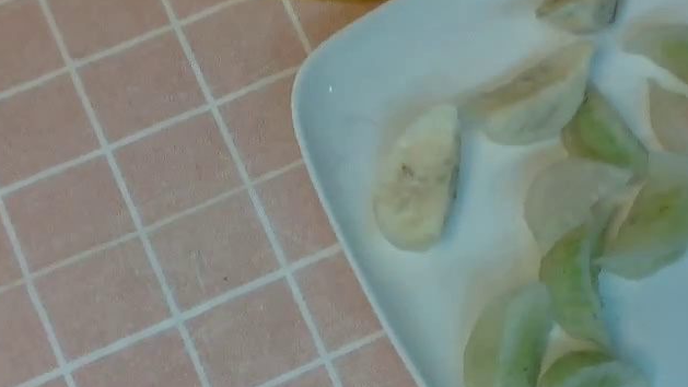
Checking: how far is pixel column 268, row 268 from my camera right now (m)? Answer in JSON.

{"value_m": 0.403}

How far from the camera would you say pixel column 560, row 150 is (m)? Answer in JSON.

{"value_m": 0.409}

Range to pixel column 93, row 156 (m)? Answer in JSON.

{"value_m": 0.418}

